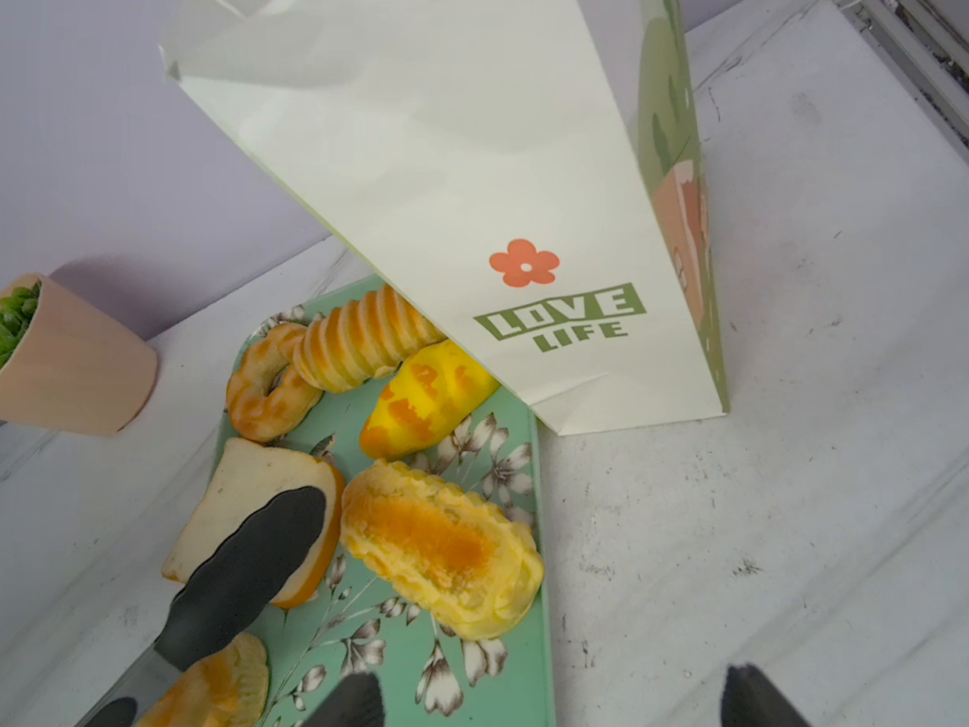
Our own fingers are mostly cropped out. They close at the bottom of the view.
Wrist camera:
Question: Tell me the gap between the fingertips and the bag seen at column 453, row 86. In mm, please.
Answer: Close to 138 mm.

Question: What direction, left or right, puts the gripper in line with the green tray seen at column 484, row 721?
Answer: left

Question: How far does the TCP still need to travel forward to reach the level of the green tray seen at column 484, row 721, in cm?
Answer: The green tray seen at column 484, row 721: 12.6 cm.

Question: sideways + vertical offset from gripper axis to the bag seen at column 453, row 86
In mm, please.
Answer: Shift 23 mm to the left and 93 mm up.

